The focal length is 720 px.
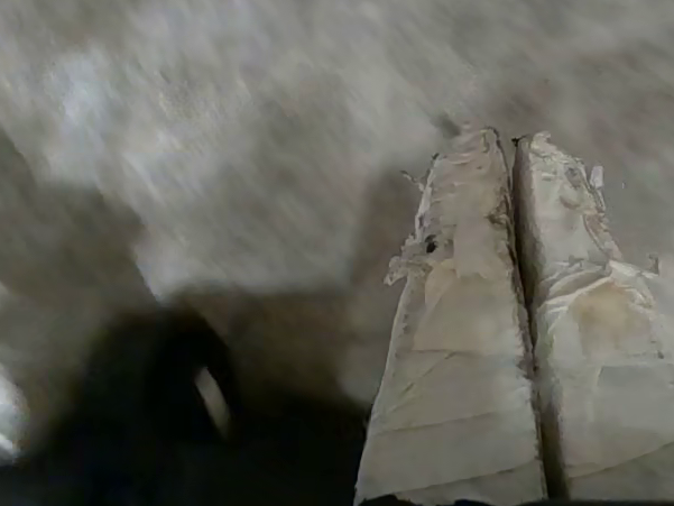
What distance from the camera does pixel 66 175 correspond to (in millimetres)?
575

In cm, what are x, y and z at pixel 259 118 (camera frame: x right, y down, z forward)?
(-5.1, -9.3, 50.7)

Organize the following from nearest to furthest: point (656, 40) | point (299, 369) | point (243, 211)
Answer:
point (656, 40) < point (243, 211) < point (299, 369)

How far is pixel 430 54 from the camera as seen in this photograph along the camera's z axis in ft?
1.475

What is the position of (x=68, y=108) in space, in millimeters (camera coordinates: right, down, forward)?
(-189, -105, 544)

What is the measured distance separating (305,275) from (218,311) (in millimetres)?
87

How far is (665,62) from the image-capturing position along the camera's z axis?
0.410 m

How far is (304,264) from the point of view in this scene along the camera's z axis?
1.835ft

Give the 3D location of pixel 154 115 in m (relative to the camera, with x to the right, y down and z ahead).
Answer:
(-0.126, -0.098, 0.527)

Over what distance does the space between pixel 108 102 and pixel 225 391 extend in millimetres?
237

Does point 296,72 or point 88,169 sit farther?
point 88,169

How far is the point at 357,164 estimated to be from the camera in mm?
504

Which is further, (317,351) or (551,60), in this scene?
(317,351)

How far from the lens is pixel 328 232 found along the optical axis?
53.9 centimetres

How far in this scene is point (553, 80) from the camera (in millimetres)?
435

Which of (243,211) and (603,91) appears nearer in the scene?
(603,91)

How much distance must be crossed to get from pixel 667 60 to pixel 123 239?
42.0cm

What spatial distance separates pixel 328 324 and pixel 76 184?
21.7 centimetres

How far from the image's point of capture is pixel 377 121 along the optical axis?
0.483m

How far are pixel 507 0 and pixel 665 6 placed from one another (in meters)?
0.094

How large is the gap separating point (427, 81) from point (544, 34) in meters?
0.081

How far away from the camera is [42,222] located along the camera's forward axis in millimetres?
605

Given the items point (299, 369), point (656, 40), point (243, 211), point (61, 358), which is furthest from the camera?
point (61, 358)
